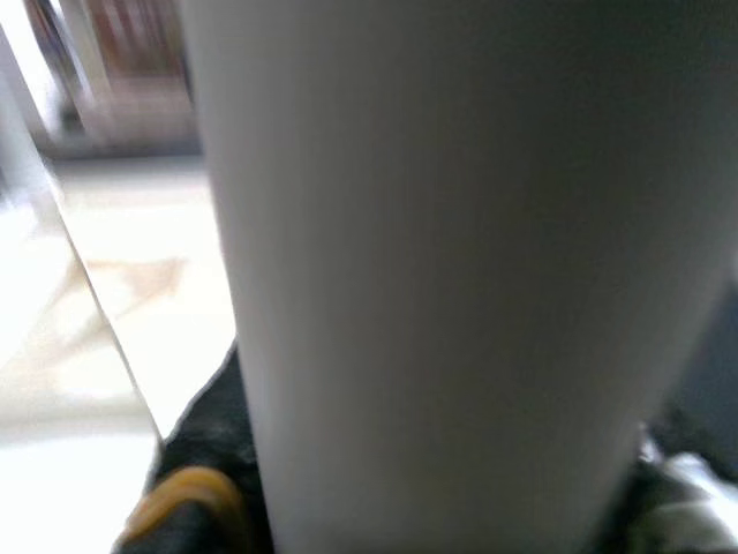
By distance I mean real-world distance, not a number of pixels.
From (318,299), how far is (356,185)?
0.014 metres

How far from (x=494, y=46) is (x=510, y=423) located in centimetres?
3.9

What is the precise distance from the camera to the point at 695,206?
0.144ft

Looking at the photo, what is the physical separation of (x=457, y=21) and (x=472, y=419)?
0.040 metres

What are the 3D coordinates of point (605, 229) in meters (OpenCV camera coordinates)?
(0.021, -0.004, 0.043)

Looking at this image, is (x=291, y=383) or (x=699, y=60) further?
(x=291, y=383)

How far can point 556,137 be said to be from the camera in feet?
0.130

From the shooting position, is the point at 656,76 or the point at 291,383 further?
the point at 291,383

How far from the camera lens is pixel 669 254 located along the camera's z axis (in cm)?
4.6

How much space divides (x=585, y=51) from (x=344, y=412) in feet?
0.145

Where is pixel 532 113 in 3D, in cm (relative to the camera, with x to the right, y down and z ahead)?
(1.3, -1.3, 3.9)

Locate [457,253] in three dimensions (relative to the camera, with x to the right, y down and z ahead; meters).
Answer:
(0.008, -0.002, 0.044)

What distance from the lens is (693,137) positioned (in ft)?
0.133

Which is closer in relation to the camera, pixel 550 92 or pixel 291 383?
pixel 550 92

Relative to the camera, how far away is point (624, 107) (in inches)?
1.51

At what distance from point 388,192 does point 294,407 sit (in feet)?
0.105

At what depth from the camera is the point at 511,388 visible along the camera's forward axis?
0.050 meters

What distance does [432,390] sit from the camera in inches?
2.03

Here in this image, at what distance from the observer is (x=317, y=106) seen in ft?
0.139

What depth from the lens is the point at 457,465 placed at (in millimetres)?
56
